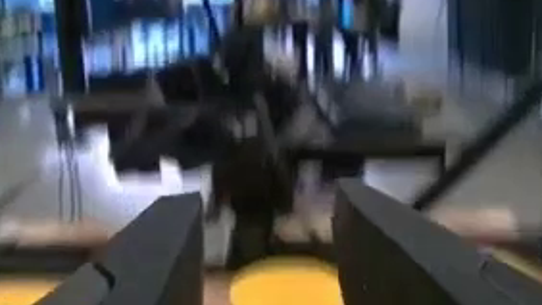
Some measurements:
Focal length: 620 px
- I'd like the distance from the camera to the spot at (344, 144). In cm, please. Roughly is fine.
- ~100cm
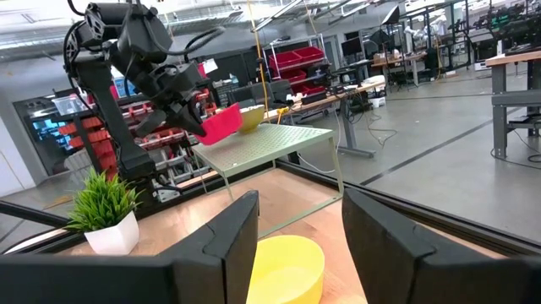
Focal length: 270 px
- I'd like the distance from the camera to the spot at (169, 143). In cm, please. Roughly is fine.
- ~221cm
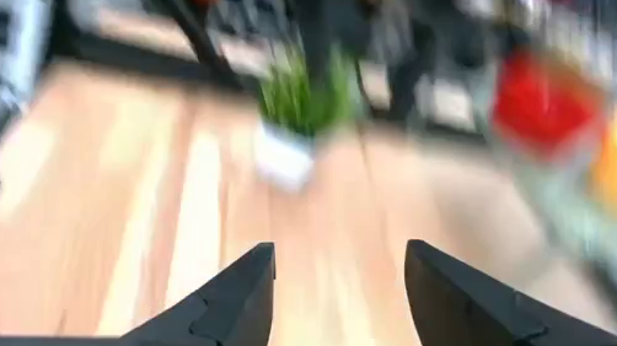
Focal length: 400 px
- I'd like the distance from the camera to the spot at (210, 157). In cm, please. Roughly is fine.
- ~48cm
